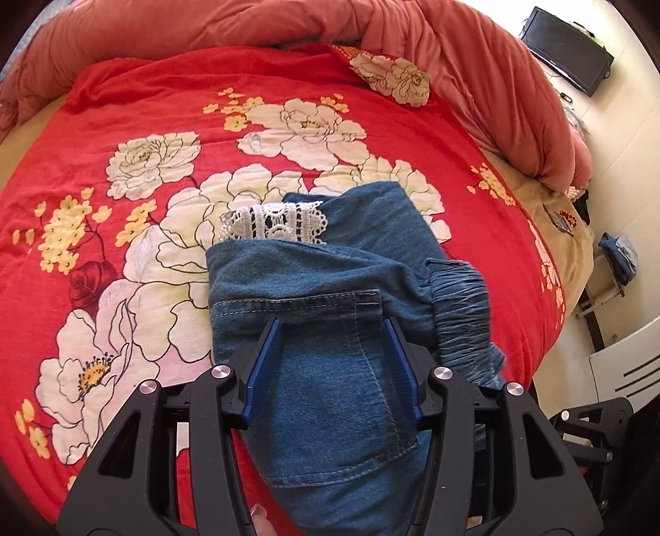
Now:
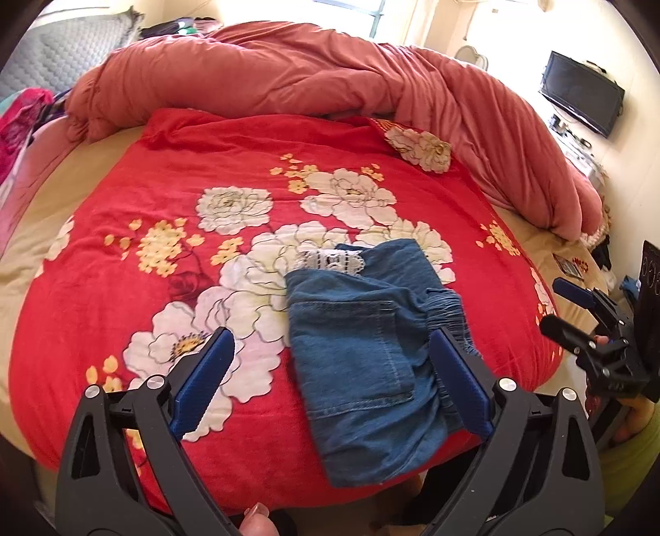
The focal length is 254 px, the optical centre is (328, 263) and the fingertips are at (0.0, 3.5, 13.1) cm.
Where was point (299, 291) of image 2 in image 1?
[223, 281]
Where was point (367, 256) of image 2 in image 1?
[330, 209]
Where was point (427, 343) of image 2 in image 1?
[436, 353]
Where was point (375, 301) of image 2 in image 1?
[350, 292]
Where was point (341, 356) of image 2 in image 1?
[299, 392]
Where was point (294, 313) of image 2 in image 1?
[217, 322]
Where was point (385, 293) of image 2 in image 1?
[366, 277]
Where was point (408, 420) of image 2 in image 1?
[414, 478]
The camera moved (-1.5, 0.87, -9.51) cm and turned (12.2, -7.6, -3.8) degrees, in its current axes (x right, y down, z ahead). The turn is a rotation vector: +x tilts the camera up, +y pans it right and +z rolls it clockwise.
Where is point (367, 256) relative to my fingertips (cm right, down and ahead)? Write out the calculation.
In image 1: (330, 209)
Lens distortion: small
Without the rotation = (330, 209) rotated by (-12.2, 7.6, 3.8) degrees = (365, 265)
Disparity in y = 265 - 256 = 9 px, too small to triangulate
Depth ≈ 27.3 cm
Right of the camera = (x - centre x) × depth / focal length = (367 - 328) × 27.3 / 254 = 4.2 cm
Down from the camera = (y - centre y) × depth / focal length = (256 - 263) × 27.3 / 254 = -0.8 cm
From the fingertips = (right, down, depth) - fingertips = (4.2, -0.8, 27.3) - (0.0, 3.5, 13.1) = (4.2, -4.3, 14.2) cm
Between the fingers? no
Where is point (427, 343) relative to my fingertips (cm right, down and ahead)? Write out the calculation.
In image 1: (436, 353)
Lens distortion: large, but it mostly cancels out here
Without the rotation = (436, 353) rotated by (-12.2, 7.6, 3.8) degrees = (485, 440)
Disparity in y = 440 - 343 = 97 px
Pixels from centre = 440 - 263 = 177 px
Depth = (focal length × move down - pixels from centre × move ahead) / disparity = (254 × 0.87 - 177 × (-9.51)) / 97 = (220.98 - (-1683.27)) / 97 = 1904.25 / 97 = 19.6 cm
Right of the camera ≈ 8.3 cm
Down from the camera ≈ 6.8 cm
From the fingertips = (right, down, depth) - fingertips = (8.3, 6.8, 19.6) - (0.0, 3.5, 13.1) = (8.3, 3.3, 6.5) cm
Between the fingers? no
